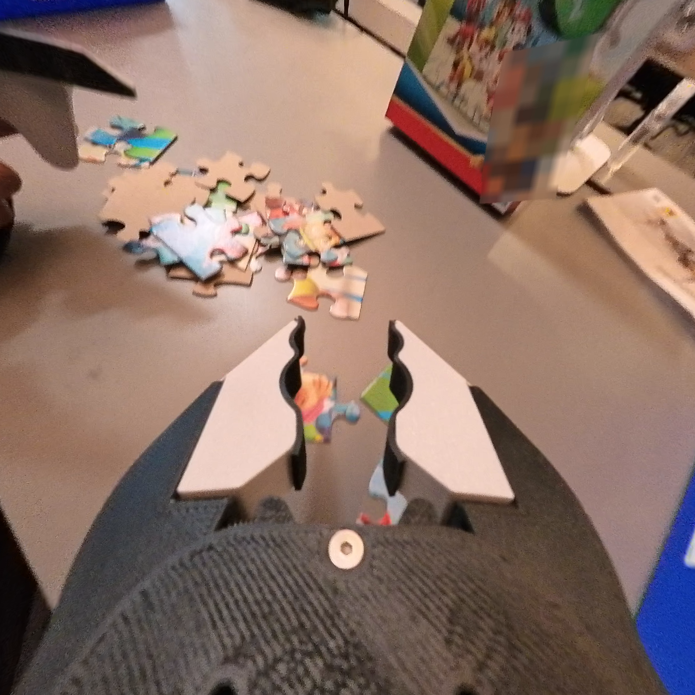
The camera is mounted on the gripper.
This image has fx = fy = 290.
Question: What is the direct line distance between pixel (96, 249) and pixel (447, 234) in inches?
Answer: About 11.6 inches

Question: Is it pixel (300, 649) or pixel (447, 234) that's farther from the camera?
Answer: Pixel (447, 234)

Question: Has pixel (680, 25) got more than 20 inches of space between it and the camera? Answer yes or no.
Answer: No

